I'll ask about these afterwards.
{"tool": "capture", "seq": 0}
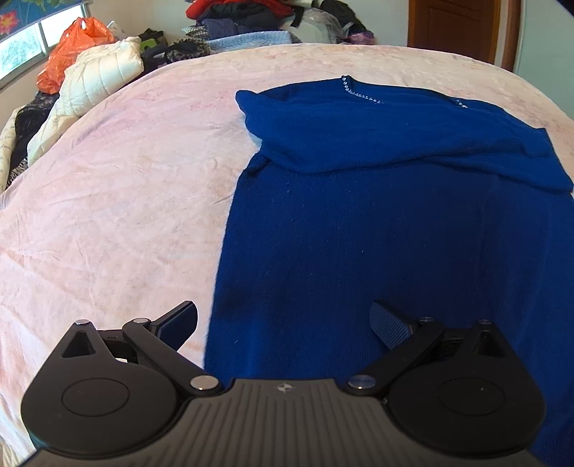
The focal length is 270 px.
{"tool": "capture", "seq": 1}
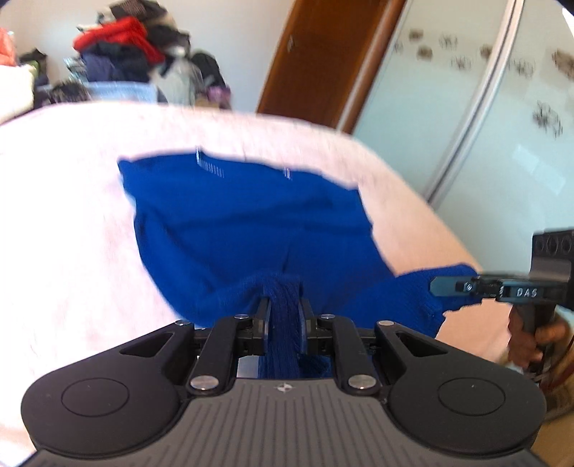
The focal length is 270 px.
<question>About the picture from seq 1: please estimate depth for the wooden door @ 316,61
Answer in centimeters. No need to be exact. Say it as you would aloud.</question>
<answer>two hundred twenty-one centimetres</answer>
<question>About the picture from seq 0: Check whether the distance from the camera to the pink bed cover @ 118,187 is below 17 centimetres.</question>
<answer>no</answer>
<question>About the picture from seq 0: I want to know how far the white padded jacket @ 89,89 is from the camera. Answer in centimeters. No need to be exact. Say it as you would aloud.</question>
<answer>fifty-three centimetres</answer>
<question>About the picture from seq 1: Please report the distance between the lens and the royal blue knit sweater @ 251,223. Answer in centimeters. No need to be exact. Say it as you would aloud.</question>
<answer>forty centimetres</answer>
